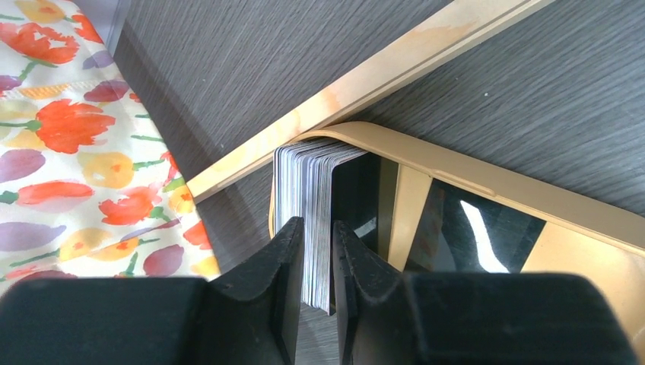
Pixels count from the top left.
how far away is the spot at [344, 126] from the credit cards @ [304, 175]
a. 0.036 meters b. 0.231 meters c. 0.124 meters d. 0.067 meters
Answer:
a. 0.036 meters
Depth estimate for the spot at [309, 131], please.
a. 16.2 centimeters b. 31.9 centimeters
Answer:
a. 16.2 centimeters
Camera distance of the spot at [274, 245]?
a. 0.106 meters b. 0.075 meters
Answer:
a. 0.106 meters
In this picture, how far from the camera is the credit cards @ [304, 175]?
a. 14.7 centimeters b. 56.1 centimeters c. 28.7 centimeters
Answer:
a. 14.7 centimeters
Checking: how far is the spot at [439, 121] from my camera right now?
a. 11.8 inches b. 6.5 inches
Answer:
b. 6.5 inches
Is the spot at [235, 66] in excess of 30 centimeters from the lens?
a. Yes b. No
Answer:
b. No
